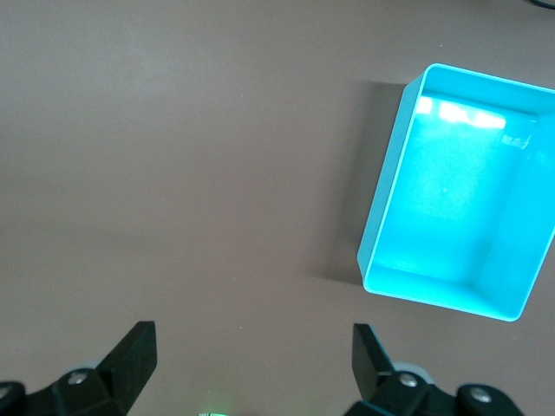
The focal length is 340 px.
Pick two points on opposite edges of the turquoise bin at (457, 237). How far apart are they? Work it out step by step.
Actual size ≈ 31.7 cm
Edges: (441, 306), (494, 77)
Size in the image = √((494 - 441)² + (306 - 77)²) = 235 px
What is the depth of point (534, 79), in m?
0.52
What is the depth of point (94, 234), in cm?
58.2
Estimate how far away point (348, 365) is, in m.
0.63
